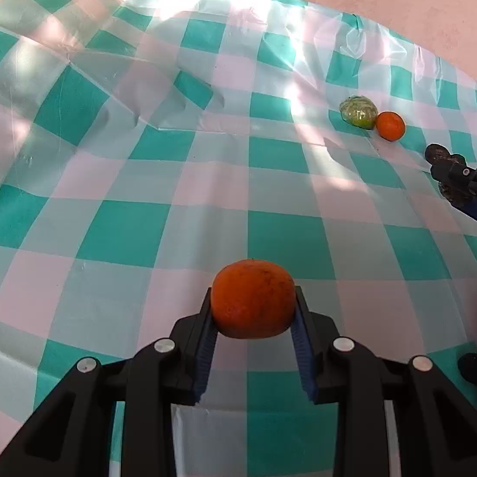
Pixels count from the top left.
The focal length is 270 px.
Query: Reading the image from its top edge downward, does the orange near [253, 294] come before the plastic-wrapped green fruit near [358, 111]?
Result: no
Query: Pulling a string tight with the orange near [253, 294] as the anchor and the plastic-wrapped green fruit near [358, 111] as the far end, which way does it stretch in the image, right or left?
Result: right
